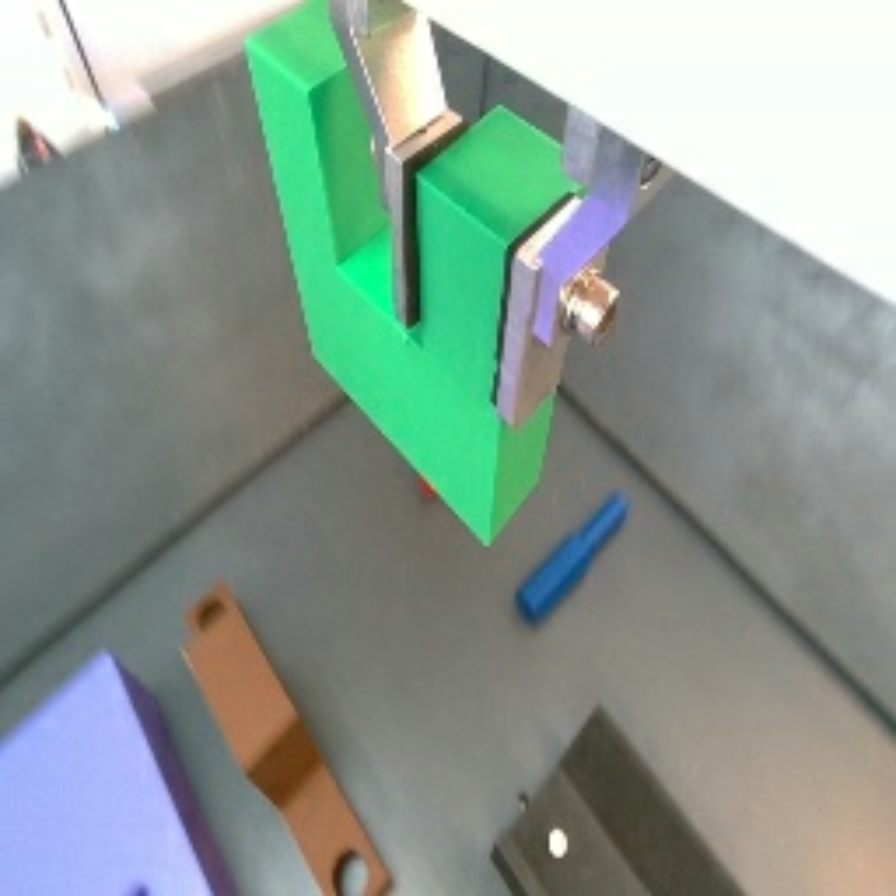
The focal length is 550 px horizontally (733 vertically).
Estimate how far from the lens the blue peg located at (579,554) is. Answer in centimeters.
about 38.2 cm
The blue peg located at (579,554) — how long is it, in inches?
about 4.1 in
